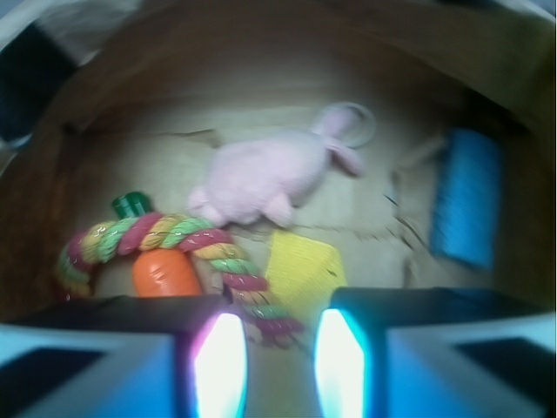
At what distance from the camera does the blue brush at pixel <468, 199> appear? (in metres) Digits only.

0.145

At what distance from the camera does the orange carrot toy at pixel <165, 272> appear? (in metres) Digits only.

0.141

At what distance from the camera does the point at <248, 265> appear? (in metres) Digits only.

0.150

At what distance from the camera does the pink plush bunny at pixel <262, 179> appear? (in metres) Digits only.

0.139

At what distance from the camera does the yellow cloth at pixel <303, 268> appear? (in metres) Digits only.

0.162

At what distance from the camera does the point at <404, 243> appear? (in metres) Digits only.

0.166

